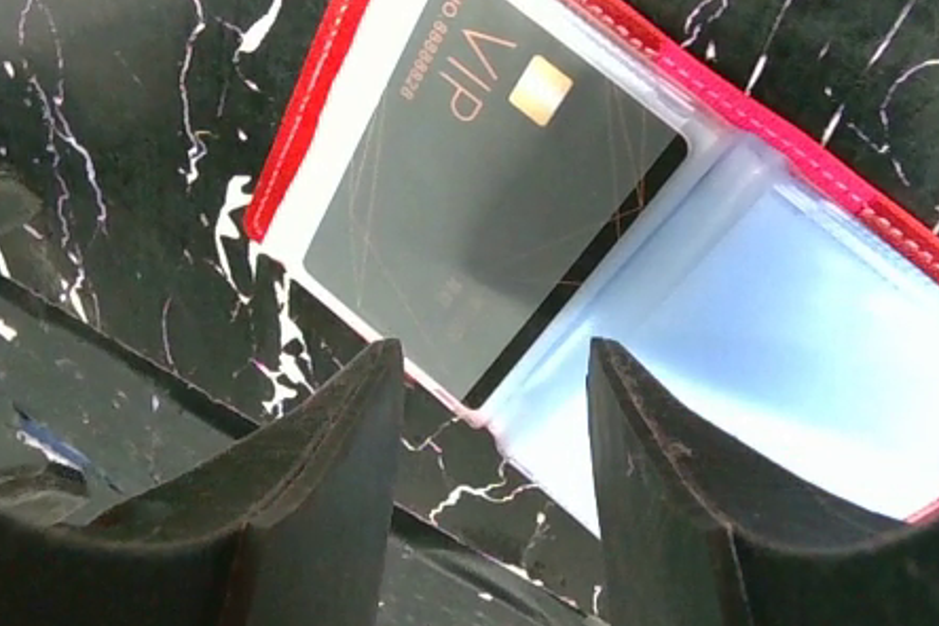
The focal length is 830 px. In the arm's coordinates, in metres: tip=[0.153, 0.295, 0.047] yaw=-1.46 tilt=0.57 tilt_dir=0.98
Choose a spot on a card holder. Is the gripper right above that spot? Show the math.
Card holder: pixel (608, 191)
Where the gripper would land: (545, 299)
Offset right in the image ≈ 0.012 m
Offset up in the image ≈ 0.027 m
Image right, in the arm's axes = (cos(yaw), sin(yaw)) = (cos(-1.46), sin(-1.46)) = (0.111, -0.994)
Image up, in the arm's axes = (-sin(yaw), cos(yaw)) = (0.994, 0.111)
Move = offset right × image right + offset up × image up = 0.012 × (0.111, -0.994) + 0.027 × (0.994, 0.111) = (0.028, -0.009) m
New position = tip + move = (0.153, 0.295) + (0.028, -0.009) = (0.181, 0.286) m
Distance to move = √(0.028² + (-0.009)²) = 0.029 m
Lined up (within 0.02 m)? 0.029 ≥ 0.02, so no
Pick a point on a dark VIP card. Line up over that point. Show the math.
Dark VIP card: pixel (504, 168)
Where the gripper would land: (545, 299)
Offset right in the image ≈ -0.009 m
Offset up in the image ≈ 0.027 m
Image right, in the arm's axes = (cos(yaw), sin(yaw)) = (cos(-1.46), sin(-1.46)) = (0.111, -0.994)
Image up, in the arm's axes = (-sin(yaw), cos(yaw)) = (0.994, 0.111)
Move = offset right × image right + offset up × image up = -0.009 × (0.111, -0.994) + 0.027 × (0.994, 0.111) = (0.026, 0.012) m
New position = tip + move = (0.153, 0.295) + (0.026, 0.012) = (0.179, 0.307) m
Distance to move = √(0.026² + 0.012²) = 0.029 m
Already lined up (within 0.02 m)? 0.029 ≥ 0.02, so no
